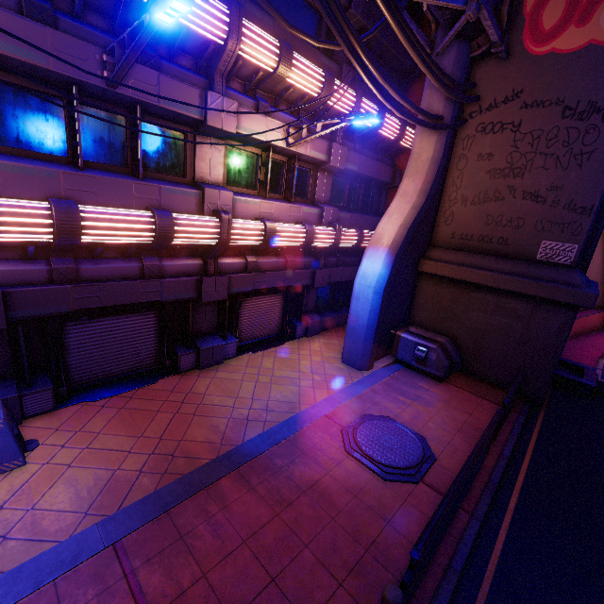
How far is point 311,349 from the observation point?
11992mm

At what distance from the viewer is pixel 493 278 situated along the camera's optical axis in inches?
408

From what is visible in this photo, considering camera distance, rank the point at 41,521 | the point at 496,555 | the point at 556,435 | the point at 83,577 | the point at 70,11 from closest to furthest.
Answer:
the point at 83,577
the point at 41,521
the point at 496,555
the point at 70,11
the point at 556,435

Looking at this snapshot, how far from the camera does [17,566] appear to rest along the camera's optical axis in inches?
163

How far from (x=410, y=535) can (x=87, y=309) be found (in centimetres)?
832

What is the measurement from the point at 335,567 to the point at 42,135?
31.4 ft

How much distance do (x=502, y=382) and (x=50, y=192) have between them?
45.9 ft

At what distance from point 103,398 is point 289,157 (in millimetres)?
9200

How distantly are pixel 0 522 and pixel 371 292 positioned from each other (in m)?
9.54

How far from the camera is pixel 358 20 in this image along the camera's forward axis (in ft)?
33.9

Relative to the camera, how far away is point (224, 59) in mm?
7340

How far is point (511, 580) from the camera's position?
16.1 feet

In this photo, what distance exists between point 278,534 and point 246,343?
7.15 m

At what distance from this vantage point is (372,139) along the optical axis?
1277 centimetres

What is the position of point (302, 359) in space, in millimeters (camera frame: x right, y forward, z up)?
(17, 11117, -2102)

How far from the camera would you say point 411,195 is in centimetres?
1046

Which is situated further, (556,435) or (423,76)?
(423,76)

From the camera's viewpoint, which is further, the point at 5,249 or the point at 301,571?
the point at 5,249

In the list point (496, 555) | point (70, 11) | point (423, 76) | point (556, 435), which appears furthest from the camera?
point (423, 76)

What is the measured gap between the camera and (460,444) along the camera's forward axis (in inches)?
301

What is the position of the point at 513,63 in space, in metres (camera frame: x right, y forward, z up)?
(6.91, 9.84, 7.77)

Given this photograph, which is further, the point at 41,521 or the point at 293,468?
the point at 293,468

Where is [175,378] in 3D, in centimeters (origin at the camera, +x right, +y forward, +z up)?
(-375, 891, -227)
